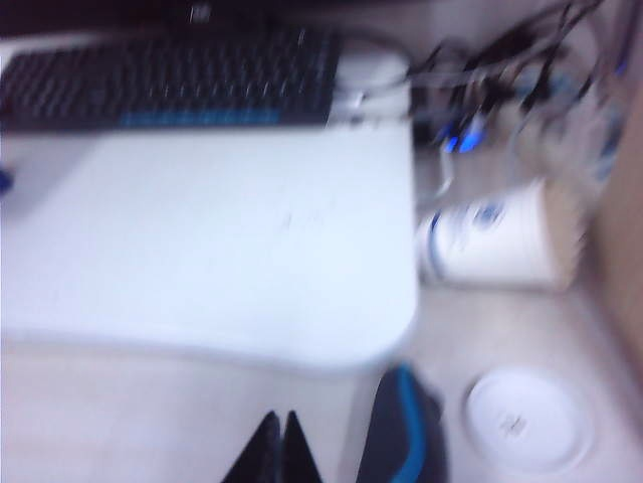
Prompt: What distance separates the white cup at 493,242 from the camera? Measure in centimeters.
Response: about 30.8 cm

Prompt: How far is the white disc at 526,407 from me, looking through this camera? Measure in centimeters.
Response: about 28.9 cm

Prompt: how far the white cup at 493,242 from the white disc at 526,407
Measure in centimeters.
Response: about 10.6 cm

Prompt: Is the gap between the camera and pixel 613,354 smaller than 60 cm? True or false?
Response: true

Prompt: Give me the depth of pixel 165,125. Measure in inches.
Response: about 18.9 in

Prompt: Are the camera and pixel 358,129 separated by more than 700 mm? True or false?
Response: false

